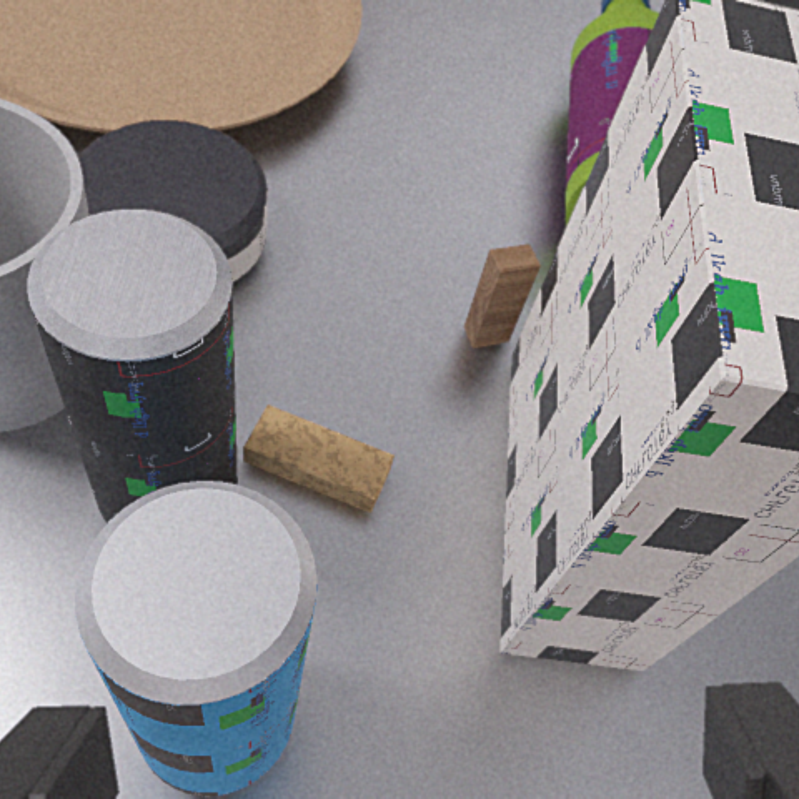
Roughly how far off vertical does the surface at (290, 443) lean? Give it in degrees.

90°

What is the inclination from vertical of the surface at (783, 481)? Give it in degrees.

0°

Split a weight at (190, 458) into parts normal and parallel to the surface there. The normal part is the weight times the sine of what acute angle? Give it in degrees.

0°

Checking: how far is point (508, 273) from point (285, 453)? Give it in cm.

12.0 centimetres

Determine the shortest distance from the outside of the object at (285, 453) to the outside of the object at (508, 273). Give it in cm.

7.8 centimetres

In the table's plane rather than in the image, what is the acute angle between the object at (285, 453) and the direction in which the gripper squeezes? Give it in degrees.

20°

